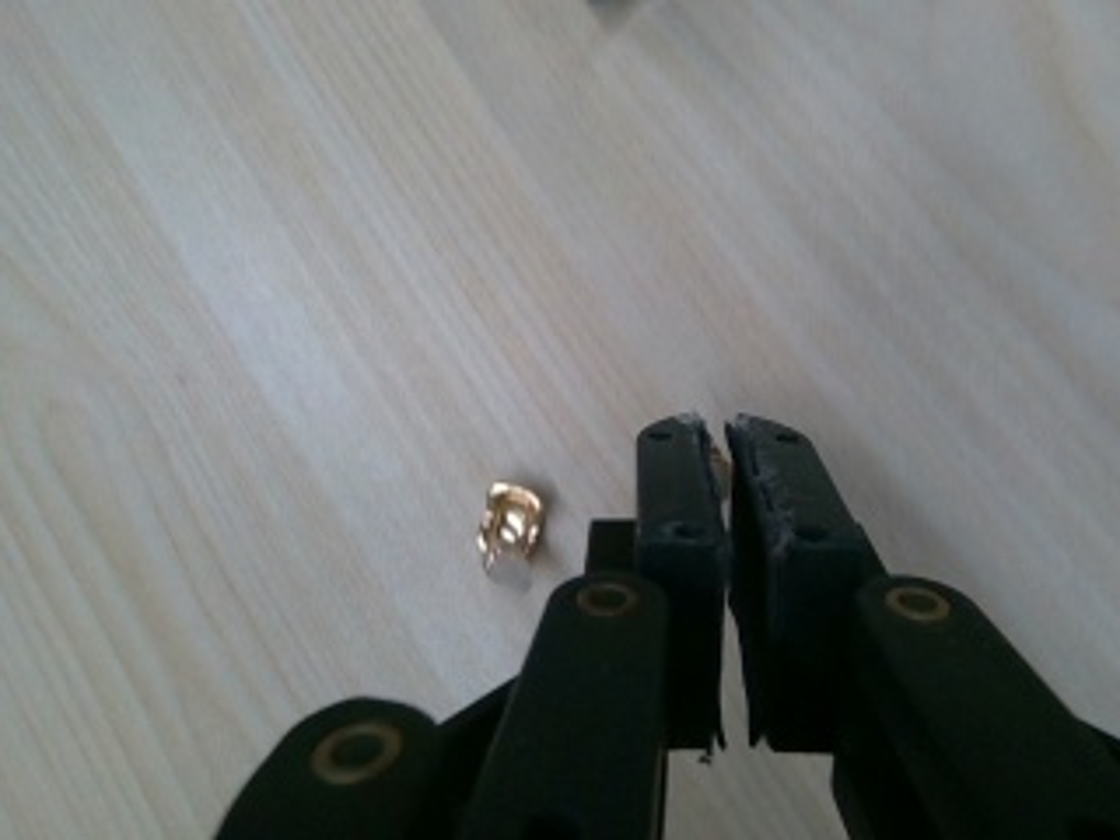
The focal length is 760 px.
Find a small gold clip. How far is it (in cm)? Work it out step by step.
Location: (509, 526)
Endpoints: (498, 579), (521, 488)
Apparent size = sqrt((521 - 498)^2 + (579 - 488)^2) = 94 px
Real size: about 1.6 cm
Depth = focal length * real size / apparent size = 760 * 1.6 / 94 = 12.9 cm
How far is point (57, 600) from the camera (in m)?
0.13
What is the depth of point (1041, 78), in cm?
12.8
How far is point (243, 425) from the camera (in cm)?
13.3
